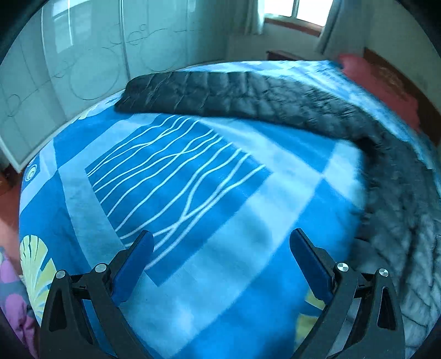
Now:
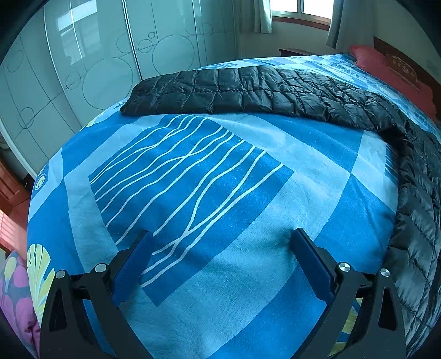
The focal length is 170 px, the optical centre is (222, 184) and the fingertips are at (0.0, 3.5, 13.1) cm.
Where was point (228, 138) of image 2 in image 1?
[217, 140]
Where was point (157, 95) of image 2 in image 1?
[152, 94]
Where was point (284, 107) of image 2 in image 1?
[268, 114]
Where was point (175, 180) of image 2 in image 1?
[171, 174]
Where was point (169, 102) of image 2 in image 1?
[163, 102]
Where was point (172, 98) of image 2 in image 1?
[166, 98]
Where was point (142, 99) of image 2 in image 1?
[136, 97]
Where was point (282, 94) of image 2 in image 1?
[266, 102]
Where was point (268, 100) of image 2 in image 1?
[254, 107]
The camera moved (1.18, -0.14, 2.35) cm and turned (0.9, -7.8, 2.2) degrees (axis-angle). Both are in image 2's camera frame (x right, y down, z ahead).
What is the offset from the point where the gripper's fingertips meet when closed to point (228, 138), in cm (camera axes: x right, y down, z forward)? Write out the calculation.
In image 1: (217, 140)
Lens distortion: too large to triangulate
Estimated depth ≈ 16.6 cm
Right of the camera = (x - centre x) · depth / focal length = (228 - 222) · 16.6 / 170 = 0.6 cm
Down from the camera = (y - centre y) · depth / focal length = (138 - 184) · 16.6 / 170 = -4.5 cm
Offset = (right, down, depth) - fingertips = (0.6, -4.5, 16.6) - (0.0, 3.5, 13.1) = (0.6, -8.0, 3.5) cm
If I closed now, would that point be between the fingertips? no
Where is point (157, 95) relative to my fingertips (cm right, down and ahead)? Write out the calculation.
In image 1: (152, 94)
Lens distortion: too large to triangulate
Estimated depth ≈ 22.6 cm
Right of the camera ≈ -10.2 cm
Down from the camera ≈ -14.1 cm
Offset = (right, down, depth) - fingertips = (-10.2, -14.1, 22.6) - (0.0, 3.5, 13.1) = (-10.2, -17.6, 9.5) cm
If I closed now, would that point be between the fingertips? no
